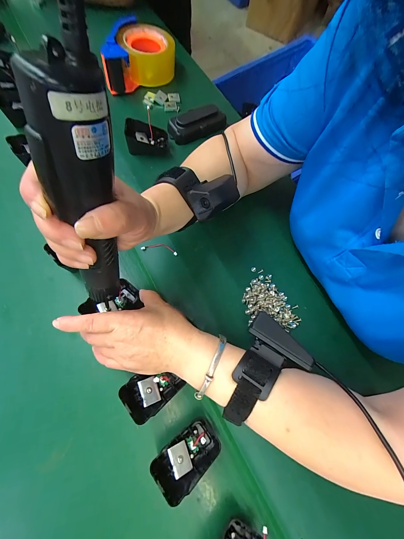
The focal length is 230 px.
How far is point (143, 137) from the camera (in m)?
0.359
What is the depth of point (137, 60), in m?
0.390
